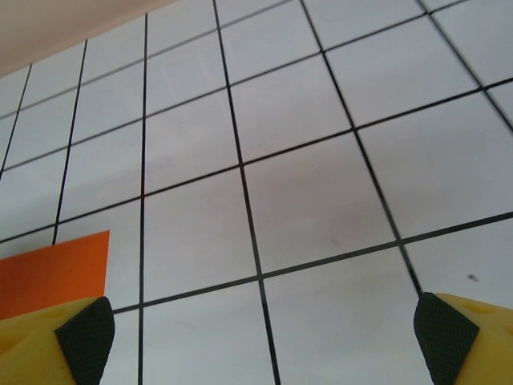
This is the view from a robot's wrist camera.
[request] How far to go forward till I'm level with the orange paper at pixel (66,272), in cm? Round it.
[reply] 16 cm
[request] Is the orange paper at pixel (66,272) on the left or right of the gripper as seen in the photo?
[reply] left
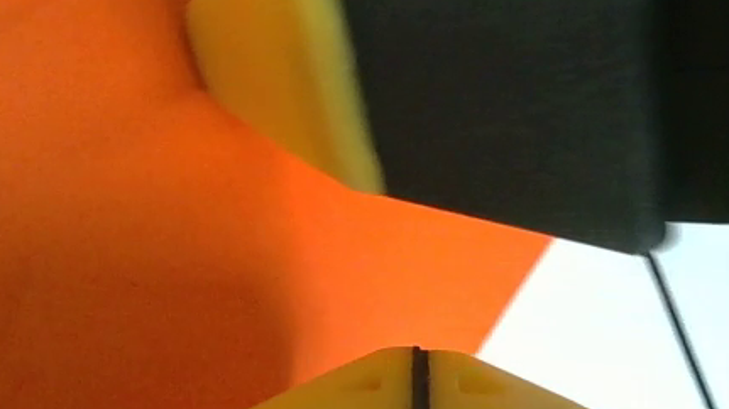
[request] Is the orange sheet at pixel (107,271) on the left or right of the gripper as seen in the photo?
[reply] left
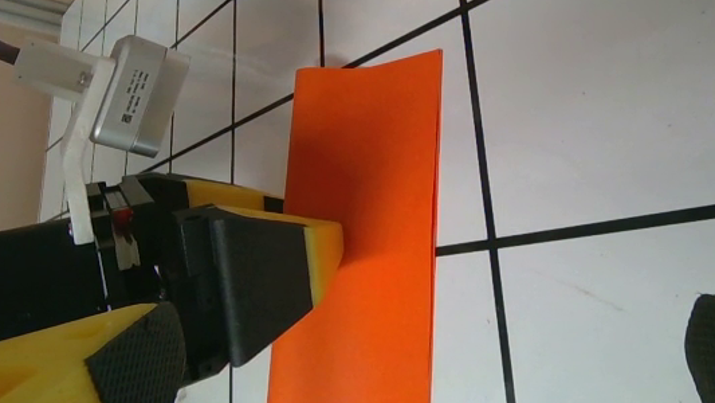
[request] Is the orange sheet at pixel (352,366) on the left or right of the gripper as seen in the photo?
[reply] left
